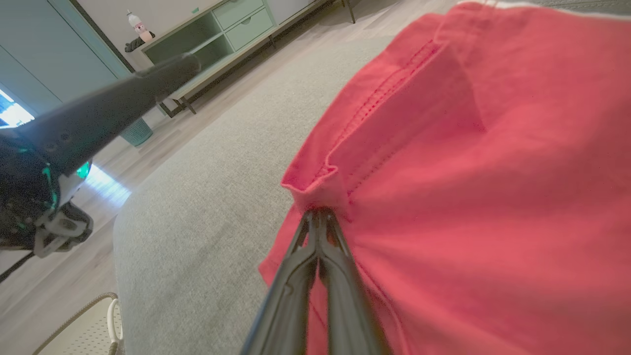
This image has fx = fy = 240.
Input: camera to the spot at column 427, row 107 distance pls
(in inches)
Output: Roughly 3.5 inches.
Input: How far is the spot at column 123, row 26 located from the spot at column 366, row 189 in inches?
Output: Roughly 92.4 inches.
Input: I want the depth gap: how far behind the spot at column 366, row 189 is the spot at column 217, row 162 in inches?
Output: Roughly 6.8 inches.
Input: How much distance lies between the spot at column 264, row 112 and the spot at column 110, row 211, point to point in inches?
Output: Roughly 57.2 inches.
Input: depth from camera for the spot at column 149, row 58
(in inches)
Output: Roughly 66.5 inches.
